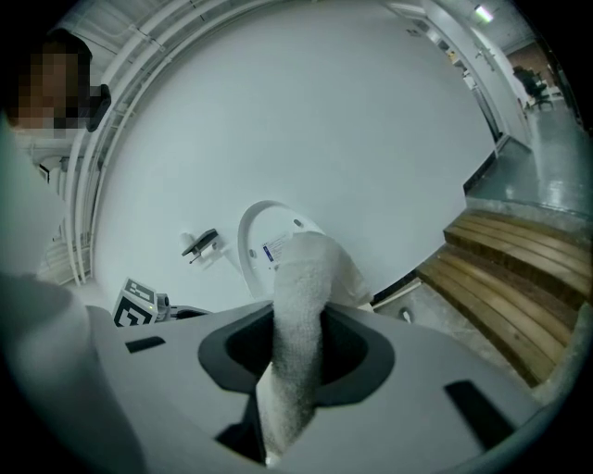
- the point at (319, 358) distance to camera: 77 mm
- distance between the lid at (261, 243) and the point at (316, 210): 346 mm
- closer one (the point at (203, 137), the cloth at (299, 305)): The cloth at (299, 305)
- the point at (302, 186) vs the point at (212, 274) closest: The point at (302, 186)
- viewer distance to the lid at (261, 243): 650 mm
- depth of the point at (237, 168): 723 mm
